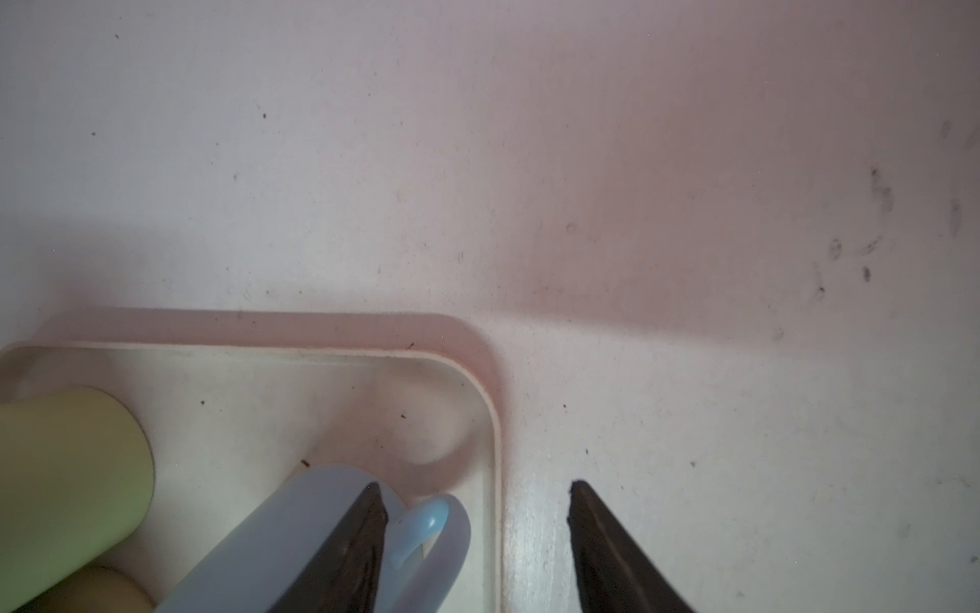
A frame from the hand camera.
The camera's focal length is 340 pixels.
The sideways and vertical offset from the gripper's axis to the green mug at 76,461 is 0.17 m left and 0.04 m down.
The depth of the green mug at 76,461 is 0.15 m.
